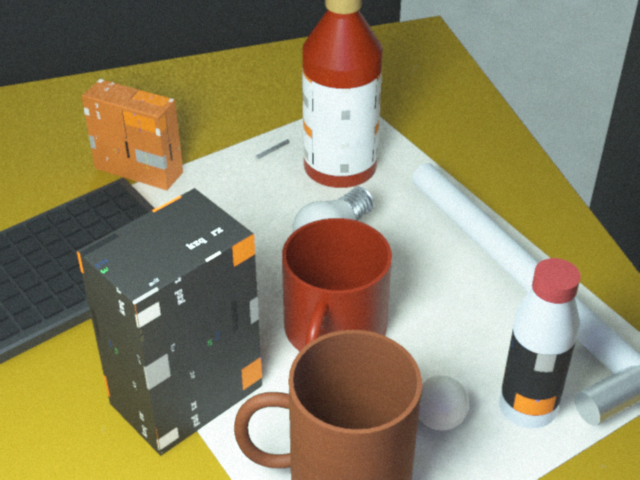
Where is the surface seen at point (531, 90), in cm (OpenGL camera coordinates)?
(49.9, 35.3, -243.1)

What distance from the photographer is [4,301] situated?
32.56 inches

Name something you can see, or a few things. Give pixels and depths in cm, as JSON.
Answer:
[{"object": "box", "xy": [133, 134], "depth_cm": 92.2}, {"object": "bottle", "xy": [541, 345], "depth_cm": 69.4}]

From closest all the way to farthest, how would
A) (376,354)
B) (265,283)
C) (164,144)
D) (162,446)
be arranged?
(376,354), (162,446), (265,283), (164,144)

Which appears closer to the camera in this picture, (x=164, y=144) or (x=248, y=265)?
(x=248, y=265)

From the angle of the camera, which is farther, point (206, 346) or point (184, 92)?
point (184, 92)

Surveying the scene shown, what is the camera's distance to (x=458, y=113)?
1046 millimetres

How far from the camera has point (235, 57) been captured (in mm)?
1121

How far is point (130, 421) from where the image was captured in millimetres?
749

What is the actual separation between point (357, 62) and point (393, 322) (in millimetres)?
221

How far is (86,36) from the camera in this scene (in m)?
1.233

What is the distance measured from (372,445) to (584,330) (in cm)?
25.2

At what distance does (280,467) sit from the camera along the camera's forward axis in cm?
69.7

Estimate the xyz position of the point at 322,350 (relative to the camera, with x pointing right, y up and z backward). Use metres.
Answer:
(0.002, -0.072, -0.675)

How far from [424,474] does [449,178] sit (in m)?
0.333

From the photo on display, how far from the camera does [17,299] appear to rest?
82.5 cm

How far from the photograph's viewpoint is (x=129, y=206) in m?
0.910

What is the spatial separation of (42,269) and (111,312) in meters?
0.207
